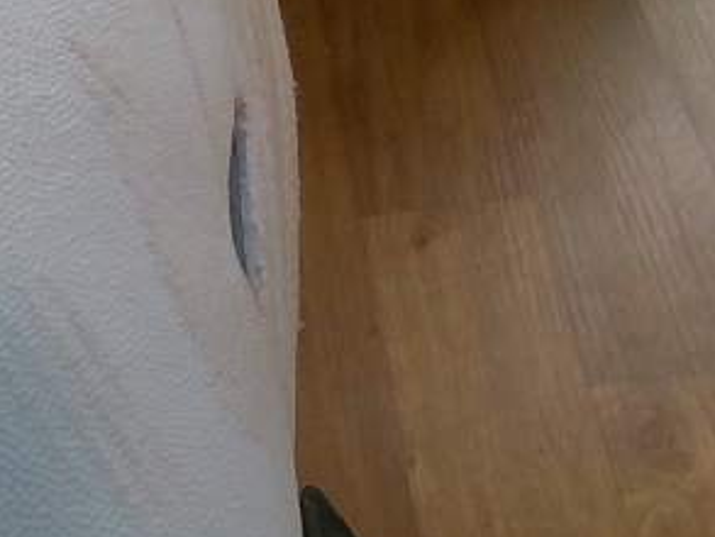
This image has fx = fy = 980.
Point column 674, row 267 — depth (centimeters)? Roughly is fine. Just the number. 59
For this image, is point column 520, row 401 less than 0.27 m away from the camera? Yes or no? no
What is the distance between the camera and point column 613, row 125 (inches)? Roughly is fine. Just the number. 25
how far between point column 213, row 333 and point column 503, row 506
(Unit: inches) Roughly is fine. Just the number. 18
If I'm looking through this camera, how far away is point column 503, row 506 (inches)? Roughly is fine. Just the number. 20
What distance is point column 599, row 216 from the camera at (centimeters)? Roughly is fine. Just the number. 61
